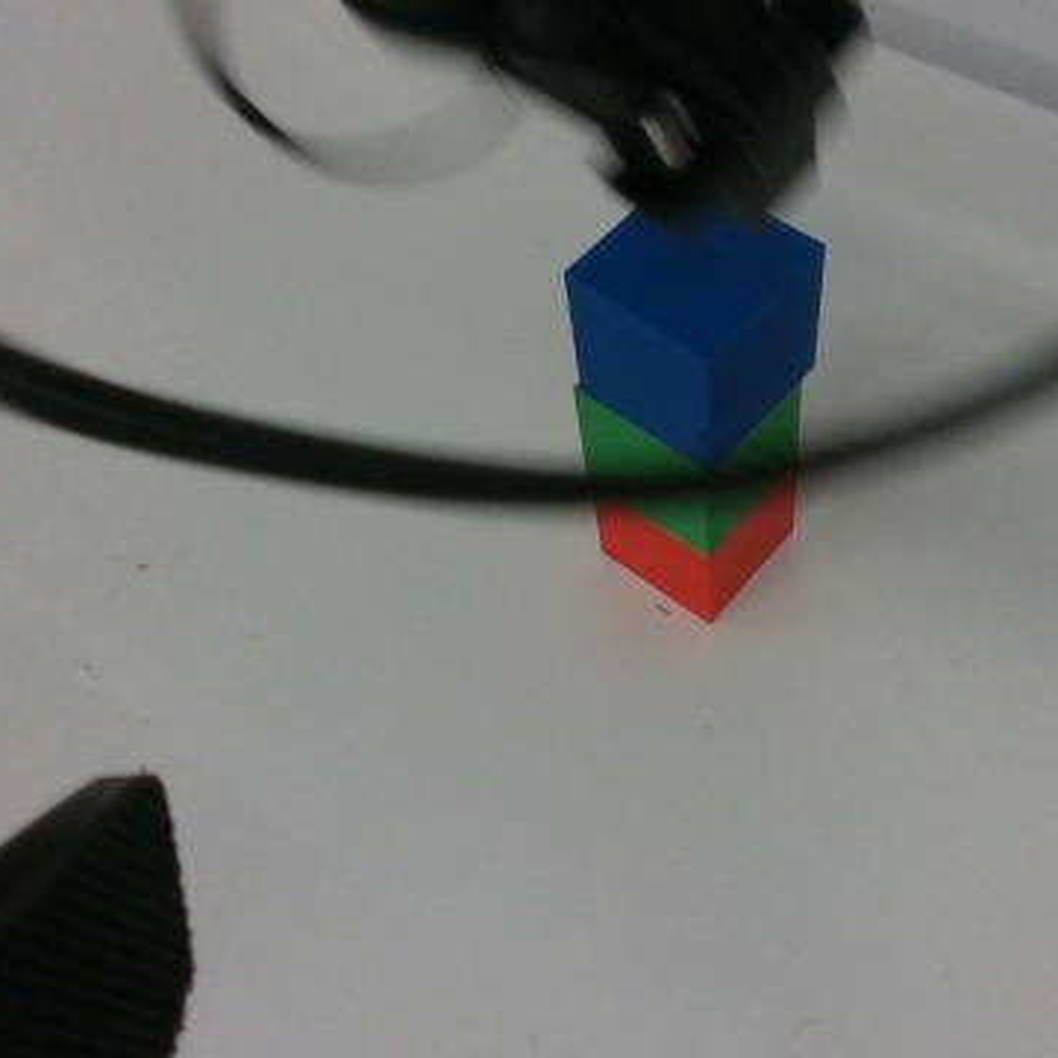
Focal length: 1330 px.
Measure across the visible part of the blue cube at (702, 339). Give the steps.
Physical size ≈ 7.2 cm
Edges: (573, 328), (816, 349)
Size in pixels = √((816 − 573)² + (349 − 328)²) = 244 px
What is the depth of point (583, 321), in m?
0.365
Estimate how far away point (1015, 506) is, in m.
0.469
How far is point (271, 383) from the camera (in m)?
0.515
